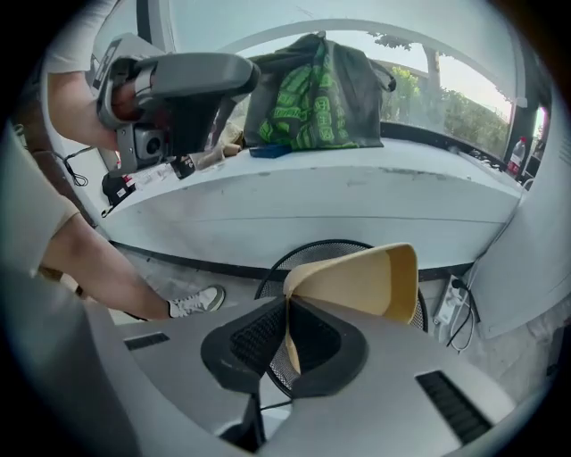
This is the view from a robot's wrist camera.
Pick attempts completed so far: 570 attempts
What's the range from the camera to point (229, 142), in m?
Answer: 0.360 m.
Quick one: point (205, 222) or the container at pixel (366, 278), which is farther out from the camera?
Answer: Point (205, 222).
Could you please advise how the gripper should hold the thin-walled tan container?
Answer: Grip its wall gently, without squeezing hard.
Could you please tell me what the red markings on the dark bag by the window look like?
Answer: The markings on the bag are actually green, not red.
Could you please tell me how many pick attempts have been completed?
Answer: 570 attempts
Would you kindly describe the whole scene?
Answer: A black-tipped gripper holds a tan container above a black mesh basket on the floor. Behind it, a white ledge under a window holds a dark bag with green markings and assorted small items. On the left, a person stands with an arm by a dark grey device.
